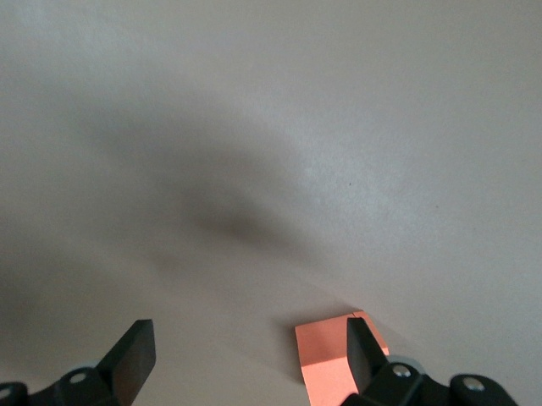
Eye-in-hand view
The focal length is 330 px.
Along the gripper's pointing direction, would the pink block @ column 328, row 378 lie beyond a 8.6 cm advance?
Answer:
No.
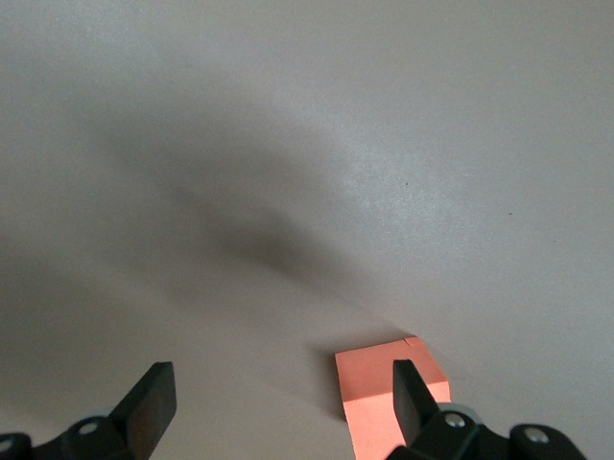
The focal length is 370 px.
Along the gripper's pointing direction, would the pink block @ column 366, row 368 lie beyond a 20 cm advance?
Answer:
No.
